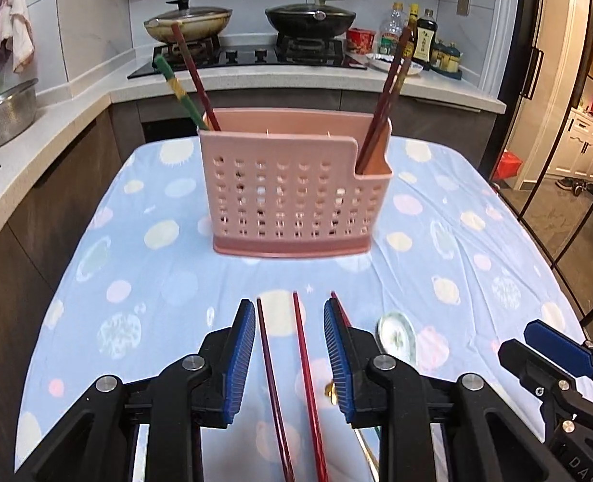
pixel (275, 456) distance from lens (mm)	185
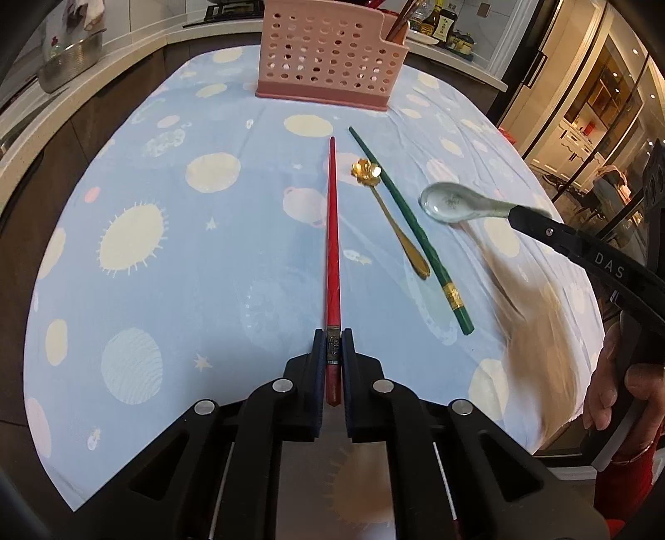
pixel (222, 93) distance from lens (mm)	267
